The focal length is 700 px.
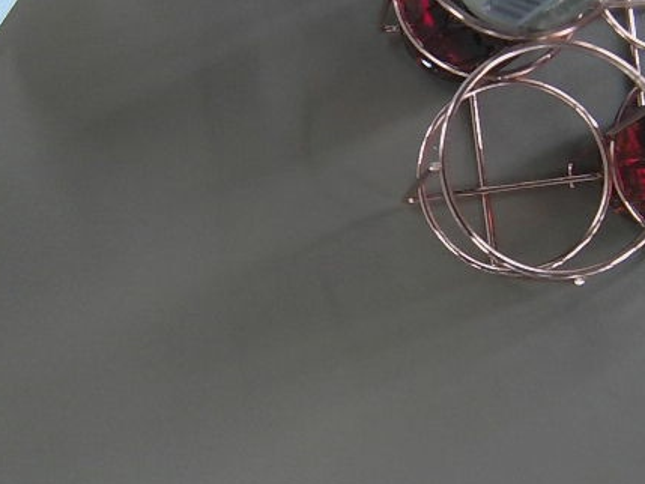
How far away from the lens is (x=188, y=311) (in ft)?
1.215

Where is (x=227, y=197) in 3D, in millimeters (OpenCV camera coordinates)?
(-50, -23, 372)

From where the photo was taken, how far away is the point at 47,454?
0.368m

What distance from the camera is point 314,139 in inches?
14.67

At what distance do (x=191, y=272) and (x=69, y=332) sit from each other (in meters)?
0.071

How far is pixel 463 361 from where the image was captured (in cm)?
37.0

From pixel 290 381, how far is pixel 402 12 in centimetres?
19.7

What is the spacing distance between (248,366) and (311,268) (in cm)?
6.2

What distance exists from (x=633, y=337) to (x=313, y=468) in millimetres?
186

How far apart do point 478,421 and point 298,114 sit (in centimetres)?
19.0

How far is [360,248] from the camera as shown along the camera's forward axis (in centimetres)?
37.1

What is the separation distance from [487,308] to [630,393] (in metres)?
0.090

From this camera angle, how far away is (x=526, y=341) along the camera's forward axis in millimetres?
370

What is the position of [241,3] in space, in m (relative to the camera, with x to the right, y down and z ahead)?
(-0.043, -0.125, 0.374)

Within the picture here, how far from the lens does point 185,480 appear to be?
1.208ft

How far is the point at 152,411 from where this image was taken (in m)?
0.369

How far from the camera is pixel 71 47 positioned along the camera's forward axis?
37.3cm

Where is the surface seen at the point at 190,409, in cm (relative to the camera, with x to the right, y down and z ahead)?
(-7.0, 8.9, 36.9)
